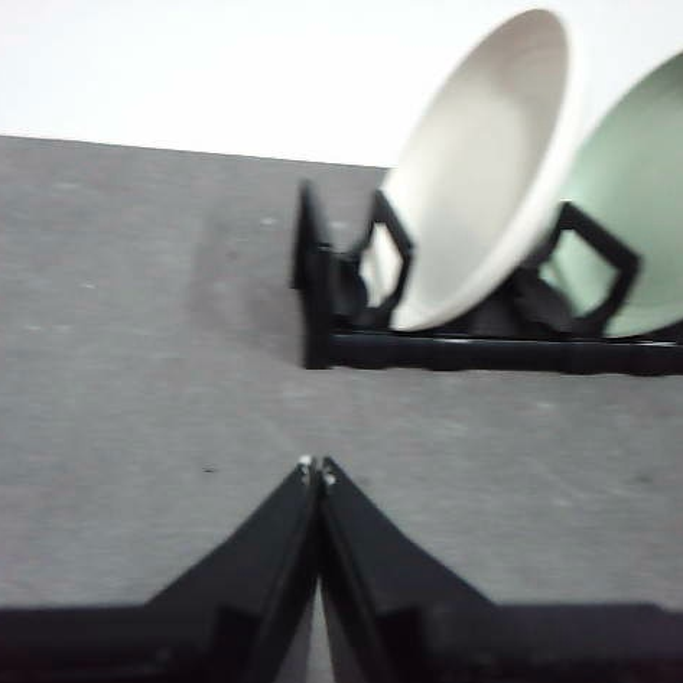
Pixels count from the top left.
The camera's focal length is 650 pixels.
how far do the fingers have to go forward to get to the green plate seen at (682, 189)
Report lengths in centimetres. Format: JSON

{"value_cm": 32.1}

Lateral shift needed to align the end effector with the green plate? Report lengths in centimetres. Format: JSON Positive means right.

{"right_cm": 23.7}

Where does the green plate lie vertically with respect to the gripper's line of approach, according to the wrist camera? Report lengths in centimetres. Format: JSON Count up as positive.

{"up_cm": 1.8}

